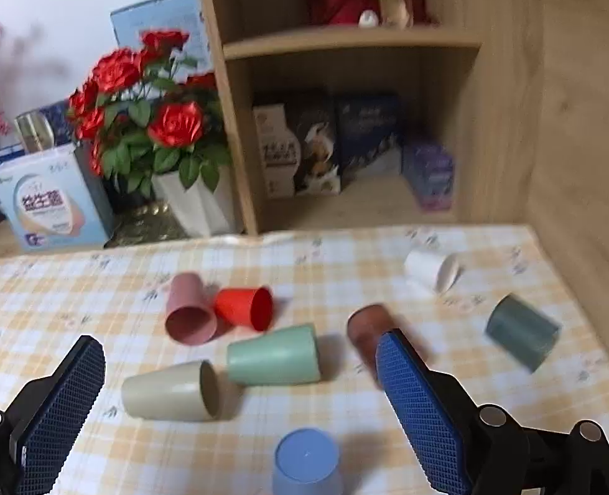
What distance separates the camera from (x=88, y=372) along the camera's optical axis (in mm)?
93

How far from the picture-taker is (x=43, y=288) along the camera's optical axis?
64.3 centimetres

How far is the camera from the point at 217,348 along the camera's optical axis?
51.2 centimetres

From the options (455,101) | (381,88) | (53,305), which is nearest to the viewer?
(53,305)

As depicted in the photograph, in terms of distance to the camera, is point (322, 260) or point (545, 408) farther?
point (322, 260)

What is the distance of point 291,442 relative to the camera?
0.29 meters

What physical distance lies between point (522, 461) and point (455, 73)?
73.2cm

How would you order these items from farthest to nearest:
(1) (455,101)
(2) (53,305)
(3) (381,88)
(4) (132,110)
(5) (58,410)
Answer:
(3) (381,88) > (1) (455,101) > (2) (53,305) > (4) (132,110) > (5) (58,410)

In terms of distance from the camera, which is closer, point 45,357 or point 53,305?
point 45,357

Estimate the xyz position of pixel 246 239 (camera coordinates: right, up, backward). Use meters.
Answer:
(-0.106, 0.014, -0.704)

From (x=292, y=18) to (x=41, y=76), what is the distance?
2.345ft

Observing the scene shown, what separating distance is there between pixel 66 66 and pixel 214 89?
1.854ft

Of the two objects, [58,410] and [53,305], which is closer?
[58,410]

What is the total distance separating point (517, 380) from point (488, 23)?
0.52 metres

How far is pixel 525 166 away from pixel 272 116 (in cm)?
52.7

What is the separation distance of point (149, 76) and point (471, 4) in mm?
533

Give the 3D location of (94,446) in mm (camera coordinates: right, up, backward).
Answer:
(-246, -250, -377)

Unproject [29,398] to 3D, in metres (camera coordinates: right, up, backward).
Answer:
(-0.064, -0.038, -0.070)

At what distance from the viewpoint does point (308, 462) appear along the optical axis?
0.27 metres

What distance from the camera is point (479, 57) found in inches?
20.71

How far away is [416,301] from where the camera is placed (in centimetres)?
56.1

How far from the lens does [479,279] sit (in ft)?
1.93

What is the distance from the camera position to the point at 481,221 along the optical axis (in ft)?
2.29
